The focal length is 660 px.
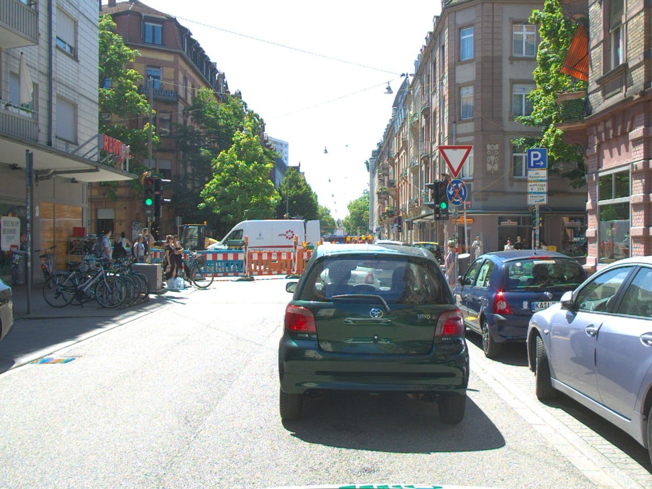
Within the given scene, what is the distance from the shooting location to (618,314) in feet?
16.4

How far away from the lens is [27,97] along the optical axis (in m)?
18.0

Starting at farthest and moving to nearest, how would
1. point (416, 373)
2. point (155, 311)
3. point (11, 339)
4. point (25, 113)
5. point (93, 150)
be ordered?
point (93, 150)
point (25, 113)
point (155, 311)
point (11, 339)
point (416, 373)

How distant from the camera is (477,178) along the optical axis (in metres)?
39.8

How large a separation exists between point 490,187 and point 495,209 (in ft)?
4.29

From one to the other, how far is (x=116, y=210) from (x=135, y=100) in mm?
10725

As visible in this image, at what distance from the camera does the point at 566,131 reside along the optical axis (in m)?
18.4

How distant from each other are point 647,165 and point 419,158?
42.8 m

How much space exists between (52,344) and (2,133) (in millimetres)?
7933

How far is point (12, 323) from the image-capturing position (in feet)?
29.5

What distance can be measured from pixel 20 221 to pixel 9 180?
130 cm

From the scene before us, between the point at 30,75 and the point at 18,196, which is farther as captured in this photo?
the point at 18,196

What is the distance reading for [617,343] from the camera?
4809 millimetres

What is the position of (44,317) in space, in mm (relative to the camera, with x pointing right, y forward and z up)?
(-5707, 13643, -1416)

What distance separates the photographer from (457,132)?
41.1 metres

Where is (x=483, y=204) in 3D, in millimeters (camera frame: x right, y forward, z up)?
(9590, 39782, 2326)

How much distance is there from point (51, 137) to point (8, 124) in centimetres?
449

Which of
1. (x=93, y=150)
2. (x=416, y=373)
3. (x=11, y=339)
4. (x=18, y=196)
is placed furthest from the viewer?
(x=93, y=150)

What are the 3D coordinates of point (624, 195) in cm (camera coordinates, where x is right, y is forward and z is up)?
(701, 1515, 109)

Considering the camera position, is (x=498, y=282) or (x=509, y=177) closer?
(x=498, y=282)

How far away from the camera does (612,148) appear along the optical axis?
634 inches

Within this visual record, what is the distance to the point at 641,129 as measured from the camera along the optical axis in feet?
47.6

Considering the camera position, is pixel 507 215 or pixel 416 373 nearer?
pixel 416 373
